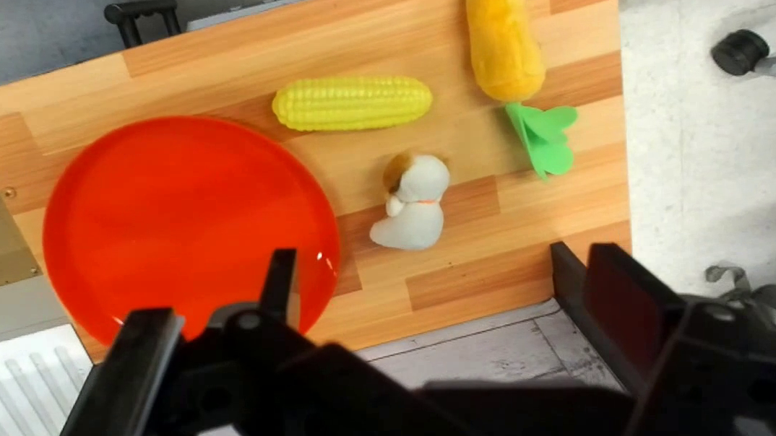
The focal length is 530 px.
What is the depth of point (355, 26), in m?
0.310
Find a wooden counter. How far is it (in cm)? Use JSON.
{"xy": [470, 273], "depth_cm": 37.9}
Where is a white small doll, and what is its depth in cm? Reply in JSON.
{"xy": [416, 223], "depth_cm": 32.8}
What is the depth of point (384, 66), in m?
0.320
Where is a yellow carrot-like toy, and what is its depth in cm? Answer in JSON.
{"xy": [503, 26], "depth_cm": 28.1}
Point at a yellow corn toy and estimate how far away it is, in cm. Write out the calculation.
Pixel: (352, 104)
Edges: (271, 106), (433, 100)
Size in the image = sqrt((433 - 271)^2 + (106 - 100)^2) = 162 px
Real size: about 9.4 cm
Depth = focal length * real size / size in the image = 530 * 9.4 / 162 = 30.8 cm
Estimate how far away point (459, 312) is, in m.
0.390
